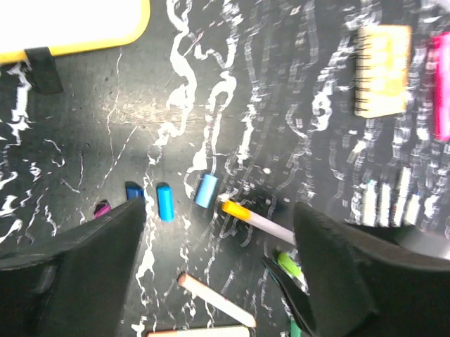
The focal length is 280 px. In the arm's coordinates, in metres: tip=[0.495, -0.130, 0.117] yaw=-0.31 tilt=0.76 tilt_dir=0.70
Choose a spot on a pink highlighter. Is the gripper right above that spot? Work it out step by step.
Pink highlighter: at (438, 40)
Going straight down, the gripper lands at: (162, 163)
Error right in the picture ≈ 0.398 m
Error up in the picture ≈ 0.138 m
Picture right, in the arm's axes = (cos(yaw), sin(yaw)) = (cos(-0.31), sin(-0.31)) = (0.952, -0.305)
Picture up, in the arm's axes = (-sin(yaw), cos(yaw)) = (0.305, 0.952)
Move = error right × picture right + error up × picture up = 0.398 × (0.952, -0.305) + 0.138 × (0.305, 0.952) = (0.421, 0.010) m
Goal = tip + move = (0.495, -0.130) + (0.421, 0.010) = (0.916, -0.120) m
Length of the move = √(0.421² + 0.010²) = 0.421 m
Lined up (within 0.02 m)? 0.421 ≥ 0.02, so no
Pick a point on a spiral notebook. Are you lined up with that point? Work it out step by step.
Spiral notebook: at (383, 43)
Going straight down, the gripper lands at: (162, 163)
Error right in the picture ≈ 0.268 m
Error up in the picture ≈ 0.121 m
Picture right, in the arm's axes = (cos(yaw), sin(yaw)) = (cos(-0.31), sin(-0.31)) = (0.952, -0.305)
Picture up, in the arm's axes = (-sin(yaw), cos(yaw)) = (0.305, 0.952)
Move = error right × picture right + error up × picture up = 0.268 × (0.952, -0.305) + 0.121 × (0.305, 0.952) = (0.292, 0.033) m
Goal = tip + move = (0.495, -0.130) + (0.292, 0.033) = (0.787, -0.097) m
Length of the move = √(0.292² + 0.033²) = 0.294 m
Lined up (within 0.02 m)? 0.294 ≥ 0.02, so no
